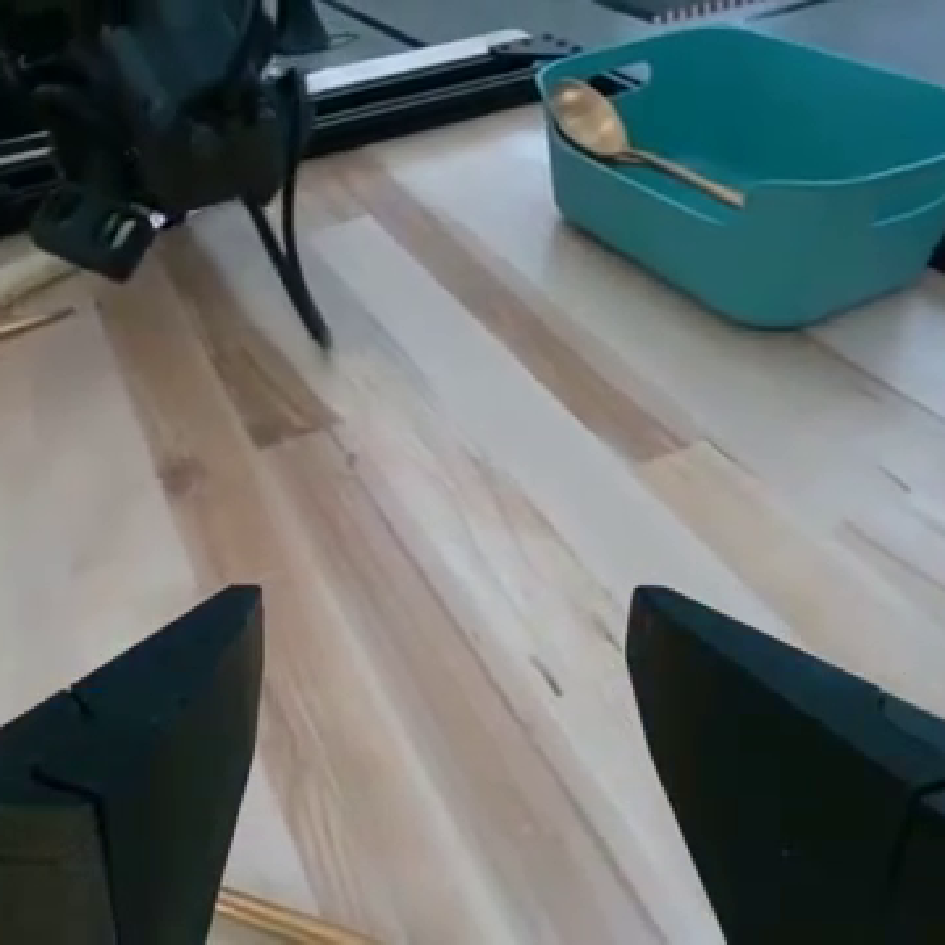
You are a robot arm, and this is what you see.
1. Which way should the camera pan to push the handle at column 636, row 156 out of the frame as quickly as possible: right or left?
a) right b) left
b
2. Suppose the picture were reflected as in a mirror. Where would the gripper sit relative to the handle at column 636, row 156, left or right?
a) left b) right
b
